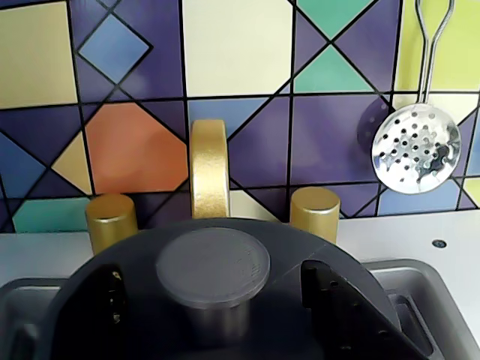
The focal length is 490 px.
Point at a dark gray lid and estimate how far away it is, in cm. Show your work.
Location: (214, 268)
Edges: (157, 268), (269, 268)
Size in the image = 269 - 157 = 112 px
Actual size ~ 2.6 cm
Depth = focal length * actual size / size in the image = 490 * 2.6 / 112 = 11.4 cm
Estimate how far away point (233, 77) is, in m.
0.27
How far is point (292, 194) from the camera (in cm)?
30.8
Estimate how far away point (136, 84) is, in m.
0.27
